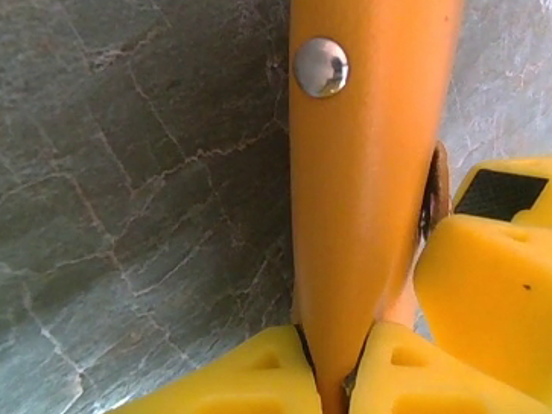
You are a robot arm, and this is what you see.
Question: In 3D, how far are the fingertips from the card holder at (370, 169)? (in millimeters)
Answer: 37

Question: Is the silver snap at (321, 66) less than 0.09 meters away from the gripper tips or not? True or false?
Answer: True

